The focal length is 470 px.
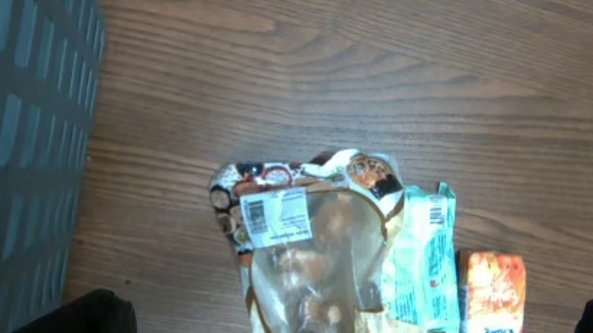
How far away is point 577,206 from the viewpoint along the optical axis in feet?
1.36

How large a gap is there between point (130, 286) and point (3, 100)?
22.0 centimetres

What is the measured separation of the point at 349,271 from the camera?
381mm

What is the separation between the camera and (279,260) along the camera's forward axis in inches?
14.54

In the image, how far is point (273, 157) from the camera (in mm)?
379

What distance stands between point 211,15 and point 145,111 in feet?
0.30

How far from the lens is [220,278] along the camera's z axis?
0.37 meters

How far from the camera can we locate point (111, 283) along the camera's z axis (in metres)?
0.36

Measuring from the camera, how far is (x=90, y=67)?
31.7 centimetres

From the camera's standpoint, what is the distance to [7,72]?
0.17 m

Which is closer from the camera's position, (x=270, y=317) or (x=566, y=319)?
(x=270, y=317)

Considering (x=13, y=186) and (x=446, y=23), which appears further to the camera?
(x=446, y=23)

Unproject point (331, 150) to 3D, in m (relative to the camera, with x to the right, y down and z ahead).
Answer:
(0.030, -0.013, 0.386)

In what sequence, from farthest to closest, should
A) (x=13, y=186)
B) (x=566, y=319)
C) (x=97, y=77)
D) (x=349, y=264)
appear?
(x=566, y=319), (x=349, y=264), (x=97, y=77), (x=13, y=186)

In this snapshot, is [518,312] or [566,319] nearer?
[518,312]

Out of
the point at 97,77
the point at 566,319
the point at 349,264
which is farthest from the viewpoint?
the point at 566,319

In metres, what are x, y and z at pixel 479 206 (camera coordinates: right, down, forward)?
(0.163, 0.036, 0.401)

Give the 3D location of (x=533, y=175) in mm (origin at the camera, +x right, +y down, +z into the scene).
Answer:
(219, 8, 410)

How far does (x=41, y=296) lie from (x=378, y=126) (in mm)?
261

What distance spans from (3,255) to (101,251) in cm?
16.6

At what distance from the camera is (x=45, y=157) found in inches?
9.37

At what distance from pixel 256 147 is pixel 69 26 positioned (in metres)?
0.17

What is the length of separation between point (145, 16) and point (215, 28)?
0.173 feet
